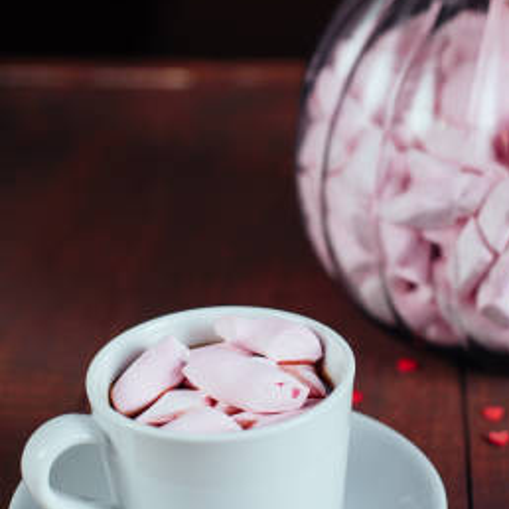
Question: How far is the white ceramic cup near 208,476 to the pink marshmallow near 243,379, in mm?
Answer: 33 millimeters

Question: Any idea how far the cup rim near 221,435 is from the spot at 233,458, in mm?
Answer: 8 millimeters

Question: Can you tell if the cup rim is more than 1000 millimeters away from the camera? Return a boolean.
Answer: false

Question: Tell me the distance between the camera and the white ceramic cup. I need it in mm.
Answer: 651 millimeters

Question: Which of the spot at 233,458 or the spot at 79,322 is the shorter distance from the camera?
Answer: the spot at 233,458

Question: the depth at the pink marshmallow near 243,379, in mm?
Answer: 670 millimeters

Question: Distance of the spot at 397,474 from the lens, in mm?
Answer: 714 millimeters

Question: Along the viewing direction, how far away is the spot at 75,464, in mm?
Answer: 712 millimeters

